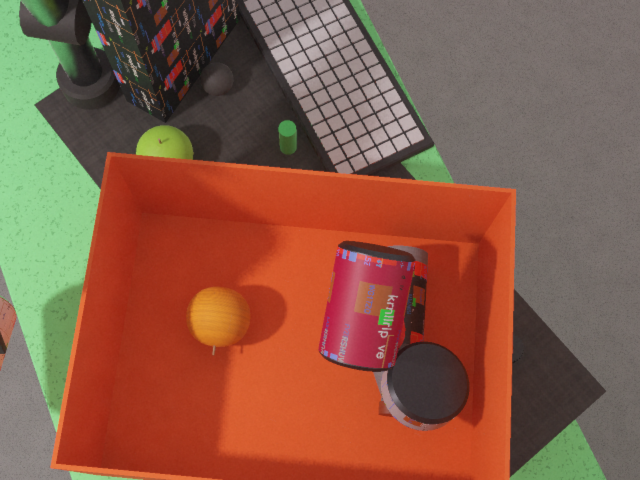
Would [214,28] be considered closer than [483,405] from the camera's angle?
No

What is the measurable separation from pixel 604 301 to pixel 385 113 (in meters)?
1.067

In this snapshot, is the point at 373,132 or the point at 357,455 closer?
the point at 357,455

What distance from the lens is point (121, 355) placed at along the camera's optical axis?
93.9 centimetres

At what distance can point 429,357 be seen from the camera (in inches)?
33.63

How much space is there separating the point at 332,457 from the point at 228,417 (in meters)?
0.120

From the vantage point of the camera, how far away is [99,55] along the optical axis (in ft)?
3.328

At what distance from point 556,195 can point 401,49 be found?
511 mm

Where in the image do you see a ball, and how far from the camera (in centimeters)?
(216, 79), 100.5 centimeters

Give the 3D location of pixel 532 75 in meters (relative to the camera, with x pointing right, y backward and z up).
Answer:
(0.512, -2.050, 0.396)

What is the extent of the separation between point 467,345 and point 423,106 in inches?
45.66

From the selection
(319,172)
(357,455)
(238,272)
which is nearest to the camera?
(319,172)

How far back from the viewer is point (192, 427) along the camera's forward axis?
3.009 feet

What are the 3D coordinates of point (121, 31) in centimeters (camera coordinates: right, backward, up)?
(-19.7, -84.4, 20.7)

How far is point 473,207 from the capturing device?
873 mm

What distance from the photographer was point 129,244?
3.086 feet

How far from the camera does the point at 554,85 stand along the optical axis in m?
2.043

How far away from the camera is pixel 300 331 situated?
950 mm
